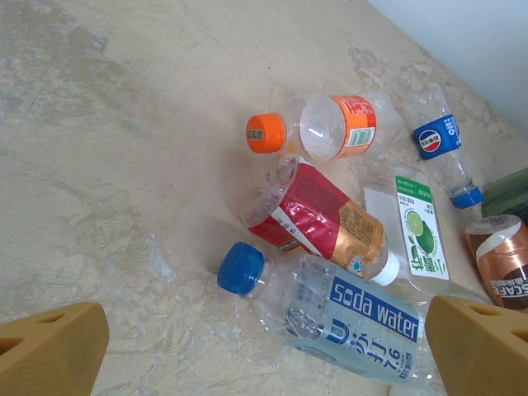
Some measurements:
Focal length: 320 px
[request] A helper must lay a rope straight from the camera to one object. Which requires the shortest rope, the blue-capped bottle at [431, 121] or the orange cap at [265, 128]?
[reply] the orange cap
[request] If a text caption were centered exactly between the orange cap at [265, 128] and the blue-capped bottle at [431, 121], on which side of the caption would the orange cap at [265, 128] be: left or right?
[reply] left
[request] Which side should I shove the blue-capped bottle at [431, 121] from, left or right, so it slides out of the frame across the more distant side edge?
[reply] right
